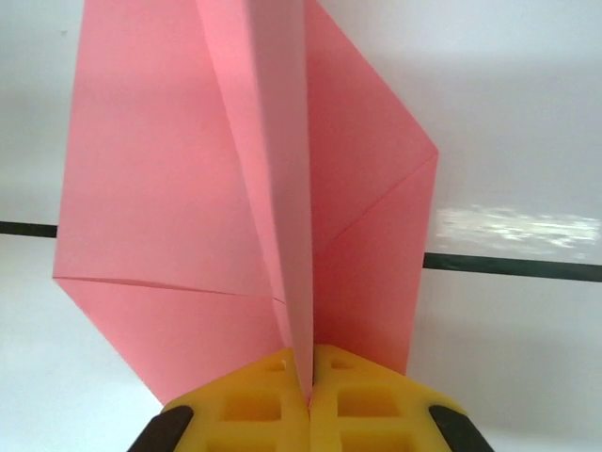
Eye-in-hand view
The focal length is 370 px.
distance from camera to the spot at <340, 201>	92 mm
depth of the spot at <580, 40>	83 mm
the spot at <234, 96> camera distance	98 mm
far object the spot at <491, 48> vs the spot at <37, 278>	The spot at <37, 278>
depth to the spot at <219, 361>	107 mm
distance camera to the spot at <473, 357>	93 mm
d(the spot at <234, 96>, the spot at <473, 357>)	91 mm
